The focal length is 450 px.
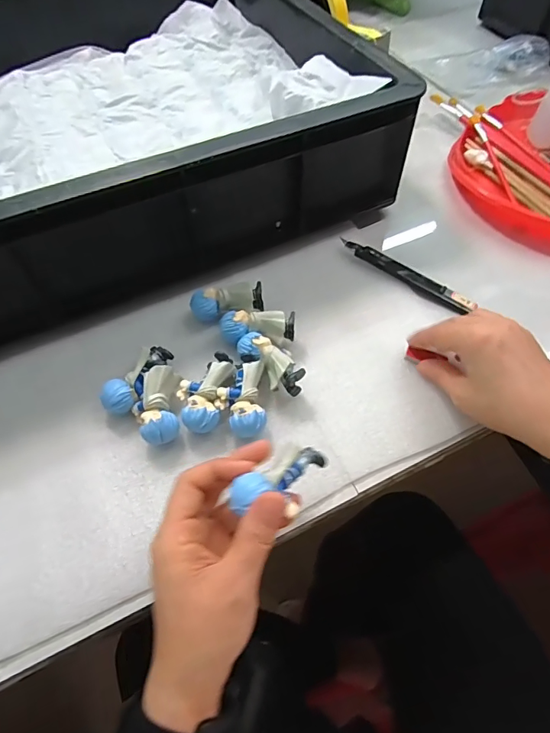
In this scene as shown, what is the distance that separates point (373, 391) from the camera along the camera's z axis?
36.3 centimetres

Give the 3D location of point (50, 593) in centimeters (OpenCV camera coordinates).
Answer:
(-14.2, 14.4, 28.3)

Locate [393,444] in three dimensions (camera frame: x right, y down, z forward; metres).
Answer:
(0.089, 0.059, 0.338)

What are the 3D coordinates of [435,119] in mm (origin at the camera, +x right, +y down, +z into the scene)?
(206, -318, 577)

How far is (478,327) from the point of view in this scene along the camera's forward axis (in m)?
0.30

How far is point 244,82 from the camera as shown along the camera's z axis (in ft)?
1.67

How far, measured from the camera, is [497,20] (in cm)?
67.6

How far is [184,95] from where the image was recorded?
48.7 cm

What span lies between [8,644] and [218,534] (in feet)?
0.47

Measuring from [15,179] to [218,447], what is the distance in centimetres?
31.4

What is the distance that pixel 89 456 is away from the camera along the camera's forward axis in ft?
1.09

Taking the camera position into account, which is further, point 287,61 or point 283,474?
point 287,61

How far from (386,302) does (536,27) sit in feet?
1.79

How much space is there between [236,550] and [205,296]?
0.721 feet

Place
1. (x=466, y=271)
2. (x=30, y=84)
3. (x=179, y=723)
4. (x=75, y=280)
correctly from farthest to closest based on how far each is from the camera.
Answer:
1. (x=30, y=84)
2. (x=466, y=271)
3. (x=75, y=280)
4. (x=179, y=723)

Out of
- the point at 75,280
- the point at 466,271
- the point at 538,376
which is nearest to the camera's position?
the point at 538,376

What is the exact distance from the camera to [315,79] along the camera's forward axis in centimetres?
40.3

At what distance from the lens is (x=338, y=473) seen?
1.072 feet

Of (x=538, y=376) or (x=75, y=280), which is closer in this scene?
(x=538, y=376)

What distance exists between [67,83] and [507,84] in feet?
1.88

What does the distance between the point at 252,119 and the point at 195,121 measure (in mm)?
59

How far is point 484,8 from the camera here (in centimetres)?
68.9

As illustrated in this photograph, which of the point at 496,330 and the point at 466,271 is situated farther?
the point at 466,271
